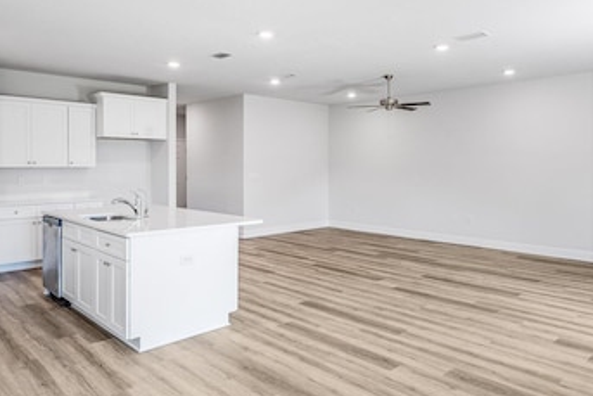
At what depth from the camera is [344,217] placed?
33.5ft

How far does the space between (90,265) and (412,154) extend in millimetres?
6201

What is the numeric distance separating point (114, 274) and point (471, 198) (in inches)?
238

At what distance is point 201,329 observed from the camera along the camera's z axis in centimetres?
418

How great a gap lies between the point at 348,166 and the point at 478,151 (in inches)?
118

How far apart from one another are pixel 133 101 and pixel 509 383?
6398 mm

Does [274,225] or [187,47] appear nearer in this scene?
[187,47]

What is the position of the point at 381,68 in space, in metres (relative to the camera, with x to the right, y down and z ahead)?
(1.18, -1.79, 6.24)

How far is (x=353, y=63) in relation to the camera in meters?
5.95

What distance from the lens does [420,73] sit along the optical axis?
659 cm

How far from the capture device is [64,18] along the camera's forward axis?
437 cm

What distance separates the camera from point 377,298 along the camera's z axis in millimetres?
5039

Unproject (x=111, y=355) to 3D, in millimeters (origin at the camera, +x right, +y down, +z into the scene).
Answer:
(-1351, 1160, 3770)

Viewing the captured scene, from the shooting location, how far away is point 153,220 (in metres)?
4.38

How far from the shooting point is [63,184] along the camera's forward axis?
7.33 m

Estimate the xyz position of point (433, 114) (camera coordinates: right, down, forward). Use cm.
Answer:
(257, -156, 844)

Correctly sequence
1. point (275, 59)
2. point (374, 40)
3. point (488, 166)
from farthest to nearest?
point (488, 166)
point (275, 59)
point (374, 40)

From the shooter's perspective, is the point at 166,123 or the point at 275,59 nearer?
the point at 275,59

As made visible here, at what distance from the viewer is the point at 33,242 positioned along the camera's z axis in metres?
6.76

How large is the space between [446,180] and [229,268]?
5.26 m

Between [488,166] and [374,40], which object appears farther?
[488,166]

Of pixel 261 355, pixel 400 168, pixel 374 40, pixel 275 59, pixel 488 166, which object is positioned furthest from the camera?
pixel 400 168

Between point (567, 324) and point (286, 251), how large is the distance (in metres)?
4.50
